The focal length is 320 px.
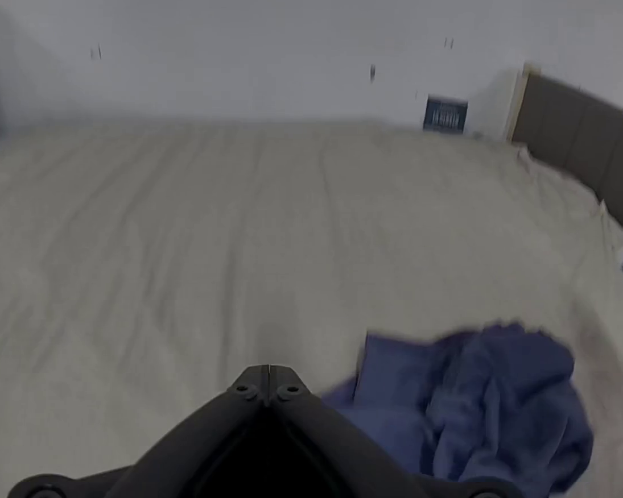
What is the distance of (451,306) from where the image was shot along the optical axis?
40.5 cm

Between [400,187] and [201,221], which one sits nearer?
[201,221]

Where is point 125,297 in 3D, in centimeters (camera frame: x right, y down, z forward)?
(-22.5, 6.3, 34.8)

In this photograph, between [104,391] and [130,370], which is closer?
[104,391]

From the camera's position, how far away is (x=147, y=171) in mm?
608

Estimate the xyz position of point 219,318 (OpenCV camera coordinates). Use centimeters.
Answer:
(-10.3, 8.0, 35.0)

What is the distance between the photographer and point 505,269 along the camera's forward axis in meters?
0.472

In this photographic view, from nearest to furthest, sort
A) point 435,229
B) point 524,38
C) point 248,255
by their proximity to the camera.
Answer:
1. point 248,255
2. point 435,229
3. point 524,38

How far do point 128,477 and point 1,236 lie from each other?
606 millimetres

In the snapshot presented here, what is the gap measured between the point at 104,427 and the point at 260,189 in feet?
1.523

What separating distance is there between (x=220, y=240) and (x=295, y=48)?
0.791 meters

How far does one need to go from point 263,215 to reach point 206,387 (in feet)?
0.991

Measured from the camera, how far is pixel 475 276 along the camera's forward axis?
45.4cm

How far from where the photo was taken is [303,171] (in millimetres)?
661

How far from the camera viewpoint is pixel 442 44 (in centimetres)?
92.7

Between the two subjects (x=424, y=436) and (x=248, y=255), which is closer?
(x=424, y=436)

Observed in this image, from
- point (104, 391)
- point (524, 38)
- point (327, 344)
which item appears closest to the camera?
point (104, 391)

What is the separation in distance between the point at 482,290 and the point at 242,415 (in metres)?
0.443

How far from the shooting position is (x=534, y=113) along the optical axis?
90.1 cm

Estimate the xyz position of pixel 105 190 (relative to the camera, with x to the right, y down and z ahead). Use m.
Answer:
(-0.396, -0.110, 0.529)

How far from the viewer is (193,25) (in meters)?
0.822

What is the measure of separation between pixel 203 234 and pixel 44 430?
13.32 inches

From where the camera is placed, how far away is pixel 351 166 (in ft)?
2.322
